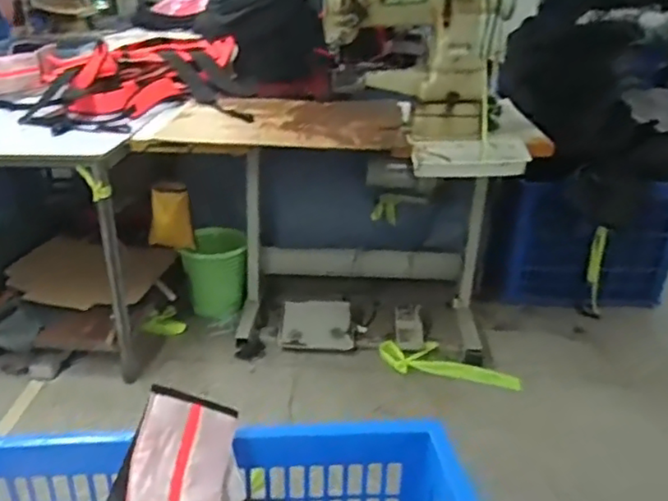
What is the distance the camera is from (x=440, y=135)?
5.563ft

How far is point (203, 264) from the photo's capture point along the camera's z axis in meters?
2.052

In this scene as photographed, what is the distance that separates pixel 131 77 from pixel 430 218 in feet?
3.482

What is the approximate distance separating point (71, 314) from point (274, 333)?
64.8 cm

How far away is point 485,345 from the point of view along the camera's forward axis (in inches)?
78.59

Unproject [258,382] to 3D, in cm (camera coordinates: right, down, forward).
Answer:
(-22.2, 38.7, 179.0)

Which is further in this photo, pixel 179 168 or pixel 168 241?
pixel 179 168

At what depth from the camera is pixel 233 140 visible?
1.632m

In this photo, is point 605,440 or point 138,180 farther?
point 138,180

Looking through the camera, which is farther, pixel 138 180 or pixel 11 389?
pixel 138 180

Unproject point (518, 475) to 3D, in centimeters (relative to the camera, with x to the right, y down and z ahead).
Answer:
(47.1, 58.3, 163.2)

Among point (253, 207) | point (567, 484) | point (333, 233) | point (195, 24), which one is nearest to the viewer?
point (567, 484)

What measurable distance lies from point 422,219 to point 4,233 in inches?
54.57

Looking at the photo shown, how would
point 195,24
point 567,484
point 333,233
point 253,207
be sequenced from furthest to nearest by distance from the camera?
point 195,24
point 333,233
point 253,207
point 567,484

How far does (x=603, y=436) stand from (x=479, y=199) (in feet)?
2.456

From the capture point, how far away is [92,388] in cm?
173.2

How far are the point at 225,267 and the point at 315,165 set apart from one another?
17.45 inches

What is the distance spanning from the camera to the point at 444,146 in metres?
1.705

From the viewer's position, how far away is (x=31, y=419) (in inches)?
61.42

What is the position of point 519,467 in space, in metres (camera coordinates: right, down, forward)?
(0.481, 0.570, 1.655)

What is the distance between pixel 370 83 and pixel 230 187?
55.8 cm

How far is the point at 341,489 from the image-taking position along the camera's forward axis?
3.039ft

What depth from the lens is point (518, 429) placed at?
176.0 cm
